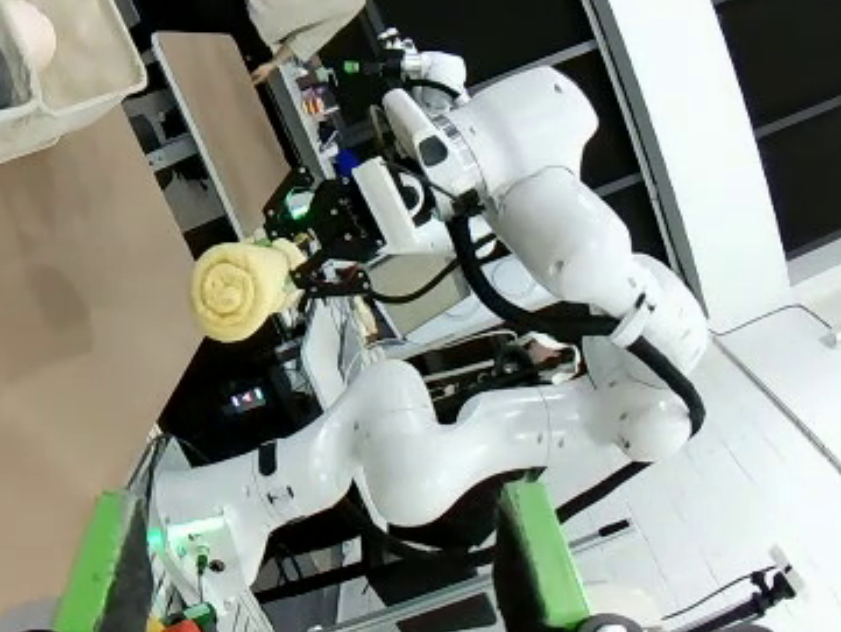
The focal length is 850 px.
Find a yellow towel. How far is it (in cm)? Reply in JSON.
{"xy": [238, 281], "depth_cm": 70.3}
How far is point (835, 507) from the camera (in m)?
2.791
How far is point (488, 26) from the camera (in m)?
4.079
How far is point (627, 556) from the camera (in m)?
3.162
